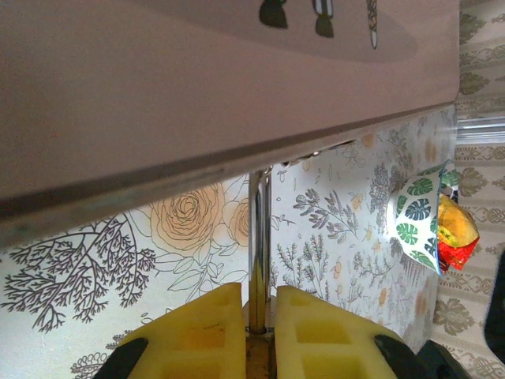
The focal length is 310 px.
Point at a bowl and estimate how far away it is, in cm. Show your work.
Position in the image: (417, 225)
Endpoints: (411, 257), (429, 168)
Size in the image = √((429 - 411)² + (257 - 168)²) = 91 px
Real size ≈ 9.3 cm
Depth = focal length · real size / size in the image = 310 · 9.3 / 91 = 31.7 cm
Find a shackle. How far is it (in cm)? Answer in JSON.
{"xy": [259, 221], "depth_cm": 7.9}
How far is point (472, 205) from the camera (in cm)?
64.1
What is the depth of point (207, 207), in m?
0.146
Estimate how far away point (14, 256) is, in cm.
9.0
